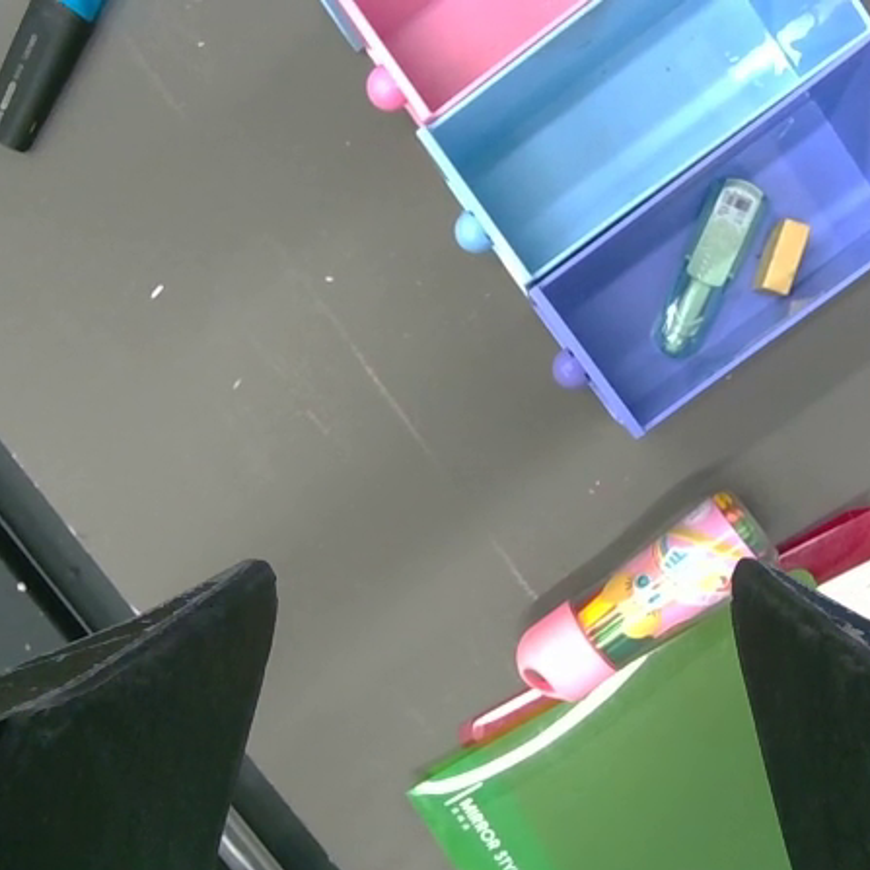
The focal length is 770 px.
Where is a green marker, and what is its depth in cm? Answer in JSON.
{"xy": [736, 209], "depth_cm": 35.0}
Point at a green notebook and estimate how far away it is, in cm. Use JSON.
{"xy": [619, 816], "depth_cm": 40.1}
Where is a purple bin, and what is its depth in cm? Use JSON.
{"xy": [853, 156], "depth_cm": 35.9}
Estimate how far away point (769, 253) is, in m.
0.354
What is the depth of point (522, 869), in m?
0.402
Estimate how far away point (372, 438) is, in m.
0.391
